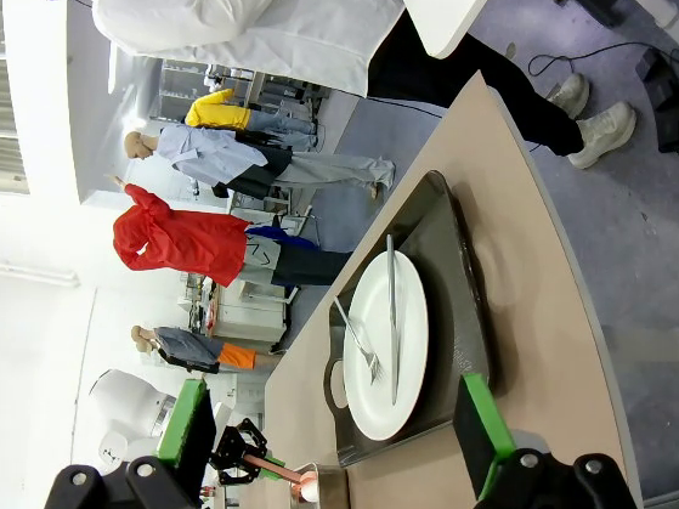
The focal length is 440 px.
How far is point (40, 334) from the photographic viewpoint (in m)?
4.603

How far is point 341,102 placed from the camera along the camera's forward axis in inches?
158.04

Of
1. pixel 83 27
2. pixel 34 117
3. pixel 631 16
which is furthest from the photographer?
pixel 34 117

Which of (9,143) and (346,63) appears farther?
(9,143)

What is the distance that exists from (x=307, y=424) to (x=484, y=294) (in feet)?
1.981

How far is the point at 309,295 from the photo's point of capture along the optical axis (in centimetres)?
441.8

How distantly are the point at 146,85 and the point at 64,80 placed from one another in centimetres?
144.7

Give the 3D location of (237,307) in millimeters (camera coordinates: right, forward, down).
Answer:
(-1090, 4593, 566)

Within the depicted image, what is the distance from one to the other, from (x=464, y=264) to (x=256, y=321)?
4385mm

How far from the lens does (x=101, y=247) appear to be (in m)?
4.958

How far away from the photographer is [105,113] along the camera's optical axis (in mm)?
3892

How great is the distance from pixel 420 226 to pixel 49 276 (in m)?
5.769

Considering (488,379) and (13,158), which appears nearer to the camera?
(488,379)

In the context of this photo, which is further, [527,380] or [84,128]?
[84,128]

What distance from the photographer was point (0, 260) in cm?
464.9

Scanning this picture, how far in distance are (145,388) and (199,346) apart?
4108mm

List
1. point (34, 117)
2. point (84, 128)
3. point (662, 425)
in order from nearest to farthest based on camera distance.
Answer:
point (662, 425), point (34, 117), point (84, 128)

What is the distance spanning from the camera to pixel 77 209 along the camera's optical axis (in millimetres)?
4489

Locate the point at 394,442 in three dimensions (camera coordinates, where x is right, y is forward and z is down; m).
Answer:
(0.067, 0.505, 0.231)

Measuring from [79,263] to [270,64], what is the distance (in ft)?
17.159

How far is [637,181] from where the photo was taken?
3.675ft

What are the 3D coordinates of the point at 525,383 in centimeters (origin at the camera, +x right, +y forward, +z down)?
(16.4, 35.3, 11.2)

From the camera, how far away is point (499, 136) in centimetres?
44.8
